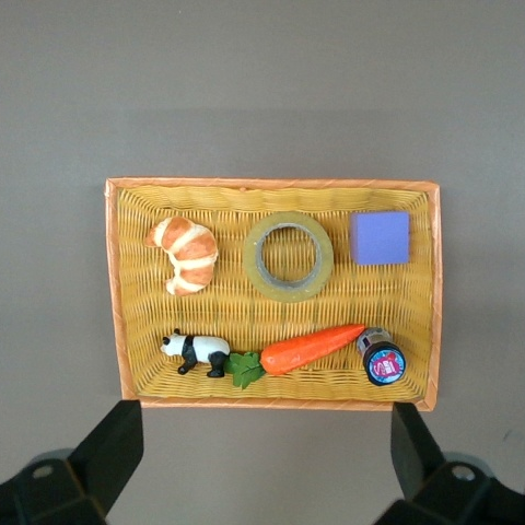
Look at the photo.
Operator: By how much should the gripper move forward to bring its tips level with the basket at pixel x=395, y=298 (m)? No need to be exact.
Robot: 0.40m
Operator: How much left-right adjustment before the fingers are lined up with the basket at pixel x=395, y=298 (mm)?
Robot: right by 146mm
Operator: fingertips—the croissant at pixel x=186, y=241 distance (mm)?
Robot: 382mm
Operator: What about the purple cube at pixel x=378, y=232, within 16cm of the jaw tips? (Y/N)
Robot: N
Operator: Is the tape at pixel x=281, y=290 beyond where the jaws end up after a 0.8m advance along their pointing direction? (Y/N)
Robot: N
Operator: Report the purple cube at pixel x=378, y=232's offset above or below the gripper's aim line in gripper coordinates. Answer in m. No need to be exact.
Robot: up by 0.07m
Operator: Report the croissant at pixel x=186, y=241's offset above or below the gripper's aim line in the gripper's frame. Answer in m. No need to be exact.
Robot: up by 0.06m
